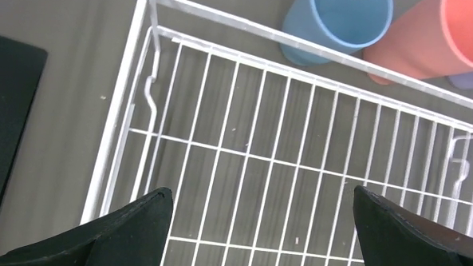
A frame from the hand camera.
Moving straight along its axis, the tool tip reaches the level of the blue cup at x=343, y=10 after 23.1 cm.
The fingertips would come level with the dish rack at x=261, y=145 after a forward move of 14.4 cm.
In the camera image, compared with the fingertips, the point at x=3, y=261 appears lower.
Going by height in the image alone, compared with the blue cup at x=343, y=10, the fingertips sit lower.
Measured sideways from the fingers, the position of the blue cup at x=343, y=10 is 8.1 cm right.
